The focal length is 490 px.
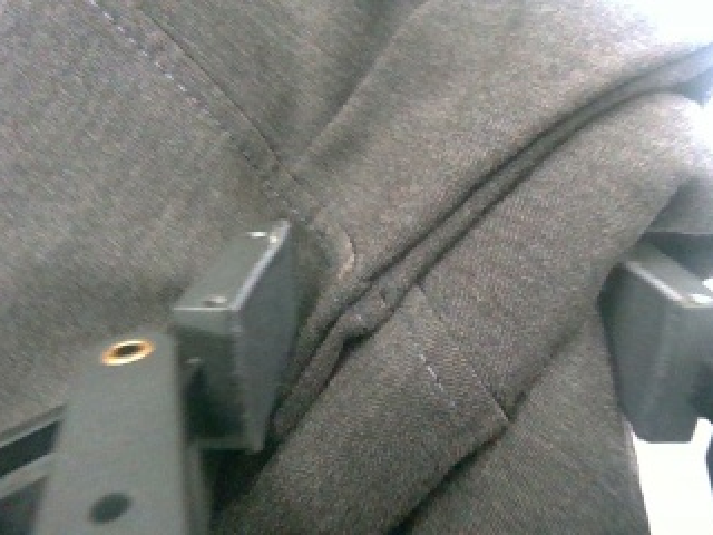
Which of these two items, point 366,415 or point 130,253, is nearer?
point 366,415

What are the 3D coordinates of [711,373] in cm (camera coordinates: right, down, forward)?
(5.7, 1.7, 7.3)

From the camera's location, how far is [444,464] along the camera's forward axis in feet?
0.286

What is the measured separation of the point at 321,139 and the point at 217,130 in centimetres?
2.6

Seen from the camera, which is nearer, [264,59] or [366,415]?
[366,415]

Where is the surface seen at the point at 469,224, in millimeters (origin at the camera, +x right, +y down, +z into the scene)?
(22, -8, 92)

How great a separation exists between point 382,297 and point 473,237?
2.1 centimetres

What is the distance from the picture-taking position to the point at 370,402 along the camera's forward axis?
0.089m

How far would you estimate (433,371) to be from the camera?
0.086 meters

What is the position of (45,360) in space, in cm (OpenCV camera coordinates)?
(-7.6, 2.3, 12.5)

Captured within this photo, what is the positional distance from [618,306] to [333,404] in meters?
0.057

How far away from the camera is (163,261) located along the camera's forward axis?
0.394 ft

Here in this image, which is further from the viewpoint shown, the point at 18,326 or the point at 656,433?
the point at 18,326

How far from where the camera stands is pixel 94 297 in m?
0.122

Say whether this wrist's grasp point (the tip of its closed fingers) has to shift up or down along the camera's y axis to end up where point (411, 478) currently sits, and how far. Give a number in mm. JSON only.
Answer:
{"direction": "down", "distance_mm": 32}

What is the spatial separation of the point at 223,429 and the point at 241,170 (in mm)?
64

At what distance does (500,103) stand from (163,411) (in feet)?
0.257

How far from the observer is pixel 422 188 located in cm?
9.4

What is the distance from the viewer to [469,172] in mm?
90

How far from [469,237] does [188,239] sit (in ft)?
0.224

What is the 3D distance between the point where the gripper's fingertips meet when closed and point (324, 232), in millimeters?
29

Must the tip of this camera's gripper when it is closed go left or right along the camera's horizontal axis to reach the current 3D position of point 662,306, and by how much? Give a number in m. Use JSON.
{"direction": "right", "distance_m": 0.032}

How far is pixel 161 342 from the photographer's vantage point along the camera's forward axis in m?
0.077

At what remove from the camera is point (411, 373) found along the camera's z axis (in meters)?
0.087

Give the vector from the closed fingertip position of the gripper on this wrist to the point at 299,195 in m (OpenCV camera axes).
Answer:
(-0.031, -0.024, 0.007)
